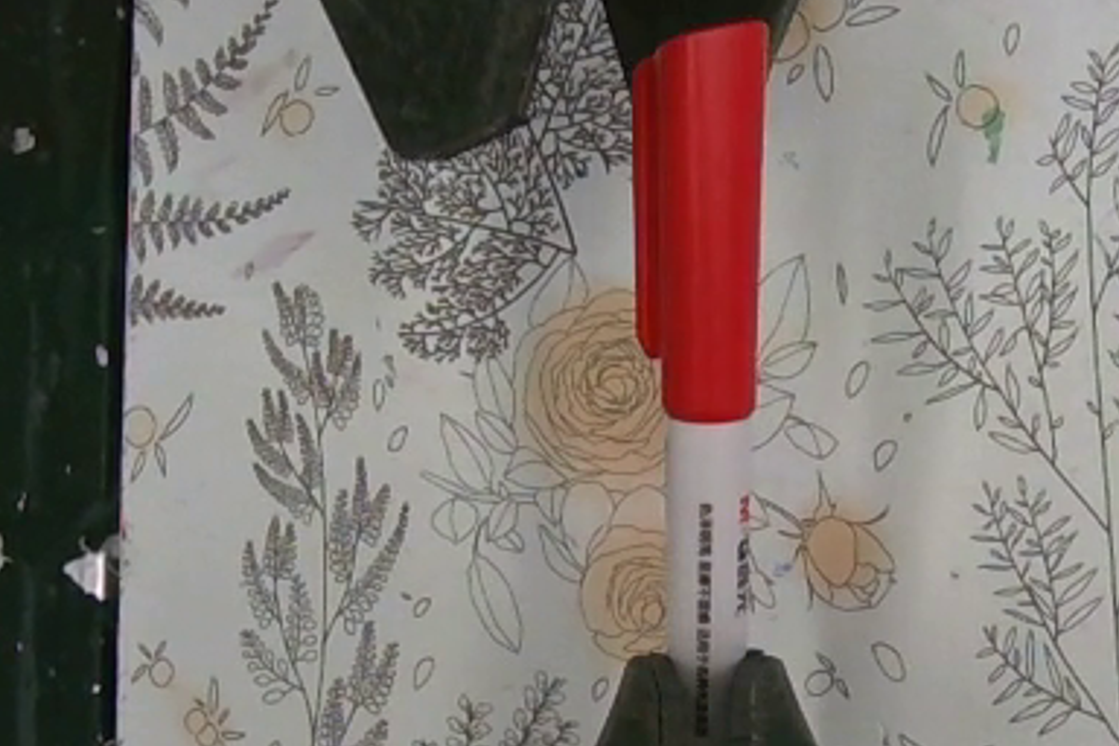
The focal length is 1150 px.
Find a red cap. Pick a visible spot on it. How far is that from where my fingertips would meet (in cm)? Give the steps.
Where the fingertips would meet: at (716, 684), depth ≈ 14.9 cm
Red cap: at (697, 313), depth ≈ 12.4 cm
Forward = object depth − fingertip depth = 12.4 − 14.9 = -2.5 cm
Right of the fingertips ≈ -0.2 cm
Down from the fingertips ≈ -4.3 cm
Total distance = √(forward² + right² + down²) = √((-2.5)² + (-0.2)² + (-4.3)²) = 5.0 cm
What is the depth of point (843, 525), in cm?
22.0
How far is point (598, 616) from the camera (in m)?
0.226
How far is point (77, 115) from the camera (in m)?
0.248
